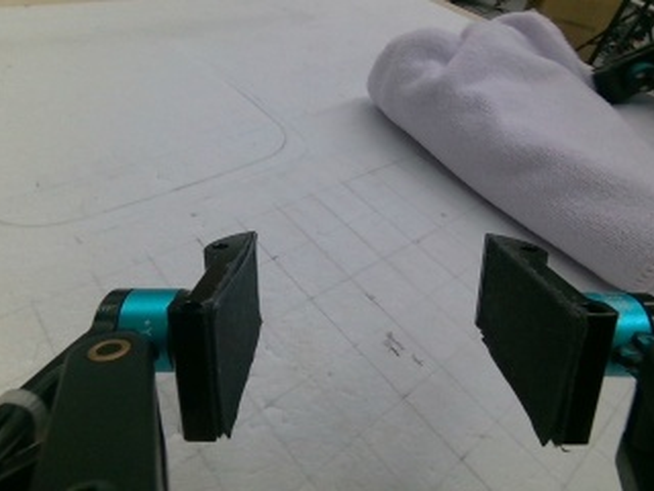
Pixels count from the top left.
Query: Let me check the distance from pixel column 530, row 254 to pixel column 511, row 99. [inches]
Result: A straight line from pixel column 530, row 254 to pixel column 511, row 99 would be 6.4 in long.
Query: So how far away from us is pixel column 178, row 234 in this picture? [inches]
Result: The z-distance from the camera to pixel column 178, row 234 is 6.9 in.
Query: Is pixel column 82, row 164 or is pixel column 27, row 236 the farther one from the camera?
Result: Comparing how far pixel column 82, row 164 and pixel column 27, row 236 are from the camera, the farther is pixel column 82, row 164.
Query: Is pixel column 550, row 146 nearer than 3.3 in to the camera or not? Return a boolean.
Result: False
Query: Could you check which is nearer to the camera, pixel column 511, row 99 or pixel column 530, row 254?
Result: Between pixel column 511, row 99 and pixel column 530, row 254, the one closer to the camera is pixel column 530, row 254.
